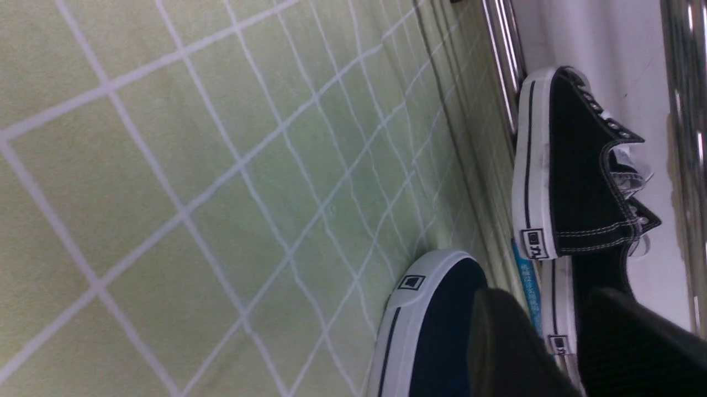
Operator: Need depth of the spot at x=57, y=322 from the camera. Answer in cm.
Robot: 14.5 centimeters
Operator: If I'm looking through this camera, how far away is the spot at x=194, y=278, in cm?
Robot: 19.5 centimeters
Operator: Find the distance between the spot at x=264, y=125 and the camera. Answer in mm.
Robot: 256 millimeters
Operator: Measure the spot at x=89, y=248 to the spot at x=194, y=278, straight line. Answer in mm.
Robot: 45 millimeters
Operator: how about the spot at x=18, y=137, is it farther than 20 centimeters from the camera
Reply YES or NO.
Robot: NO
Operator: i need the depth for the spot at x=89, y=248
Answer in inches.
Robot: 6.2 inches
